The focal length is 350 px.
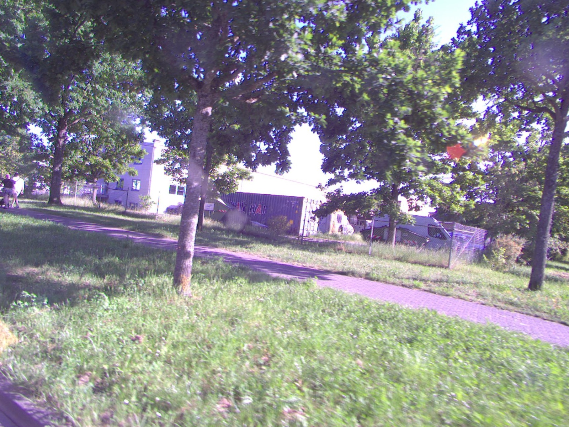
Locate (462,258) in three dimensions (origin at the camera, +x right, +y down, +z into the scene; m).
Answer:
(7.19, 1.75, 14.34)

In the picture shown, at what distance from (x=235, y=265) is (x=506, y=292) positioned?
636 centimetres

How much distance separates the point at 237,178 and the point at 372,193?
8.56 metres

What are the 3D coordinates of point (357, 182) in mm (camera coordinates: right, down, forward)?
(1494, -603, 7204)

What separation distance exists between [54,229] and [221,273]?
7093mm

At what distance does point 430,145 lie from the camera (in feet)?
15.0

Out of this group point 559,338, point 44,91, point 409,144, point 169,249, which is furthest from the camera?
point 169,249

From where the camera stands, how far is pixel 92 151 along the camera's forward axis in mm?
27425

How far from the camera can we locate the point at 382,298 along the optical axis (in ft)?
20.8

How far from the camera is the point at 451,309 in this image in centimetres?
652

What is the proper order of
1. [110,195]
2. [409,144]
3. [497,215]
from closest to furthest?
[409,144]
[497,215]
[110,195]

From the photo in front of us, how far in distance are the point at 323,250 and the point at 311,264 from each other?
4379mm

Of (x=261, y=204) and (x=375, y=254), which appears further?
(x=261, y=204)

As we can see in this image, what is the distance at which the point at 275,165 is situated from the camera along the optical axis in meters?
7.27

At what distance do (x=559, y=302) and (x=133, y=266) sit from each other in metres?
9.45

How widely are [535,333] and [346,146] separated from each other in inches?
173

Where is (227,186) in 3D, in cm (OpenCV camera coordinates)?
(-371, -165, 2286)

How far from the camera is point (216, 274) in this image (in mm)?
6810

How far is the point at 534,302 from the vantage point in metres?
7.55

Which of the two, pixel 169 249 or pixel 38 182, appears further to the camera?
pixel 38 182

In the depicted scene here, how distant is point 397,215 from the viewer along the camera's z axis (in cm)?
1335

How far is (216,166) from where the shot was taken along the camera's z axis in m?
21.6

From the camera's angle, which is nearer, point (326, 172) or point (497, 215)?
point (326, 172)
